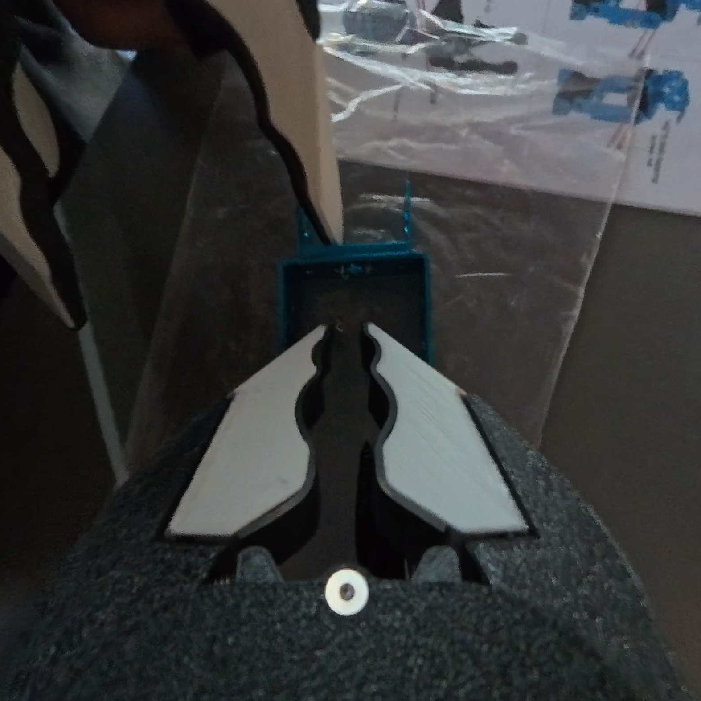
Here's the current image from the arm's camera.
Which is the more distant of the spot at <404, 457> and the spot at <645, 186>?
The spot at <645, 186> sits farther back.
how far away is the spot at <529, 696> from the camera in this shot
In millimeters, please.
41 mm.
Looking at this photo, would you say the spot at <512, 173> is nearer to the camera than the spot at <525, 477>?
No.
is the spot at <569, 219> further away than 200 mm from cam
No.
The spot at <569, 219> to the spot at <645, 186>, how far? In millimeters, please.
Best guess: 33 mm.
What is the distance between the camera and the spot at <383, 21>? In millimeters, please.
Roughly 161 mm.
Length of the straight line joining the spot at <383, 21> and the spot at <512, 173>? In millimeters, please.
I'd say 87 mm.
